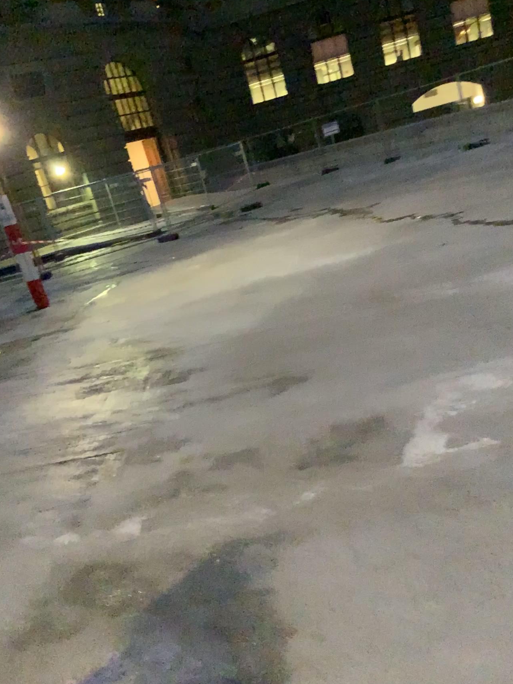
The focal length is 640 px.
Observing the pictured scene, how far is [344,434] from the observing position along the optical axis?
3465 millimetres

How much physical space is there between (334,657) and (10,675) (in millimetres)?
1200

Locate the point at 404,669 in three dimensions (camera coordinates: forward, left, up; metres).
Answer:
(1.87, -0.43, -0.96)

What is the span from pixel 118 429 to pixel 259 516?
1835 mm

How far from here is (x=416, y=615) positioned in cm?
206

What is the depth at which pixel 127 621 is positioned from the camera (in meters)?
2.42

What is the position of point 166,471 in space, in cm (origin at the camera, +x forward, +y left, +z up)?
(360, 50, -73)

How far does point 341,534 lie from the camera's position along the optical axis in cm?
260

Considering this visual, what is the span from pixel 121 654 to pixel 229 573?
0.50 metres

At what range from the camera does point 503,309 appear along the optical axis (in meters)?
4.70

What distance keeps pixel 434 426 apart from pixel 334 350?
162 cm

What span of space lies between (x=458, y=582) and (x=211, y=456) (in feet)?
5.79

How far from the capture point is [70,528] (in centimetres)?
325

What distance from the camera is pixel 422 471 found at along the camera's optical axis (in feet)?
9.50

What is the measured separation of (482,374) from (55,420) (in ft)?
10.3

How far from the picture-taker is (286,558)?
2.54 metres

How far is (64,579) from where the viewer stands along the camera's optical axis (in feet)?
9.24

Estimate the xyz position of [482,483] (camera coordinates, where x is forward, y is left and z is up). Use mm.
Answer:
(2676, -949, -594)
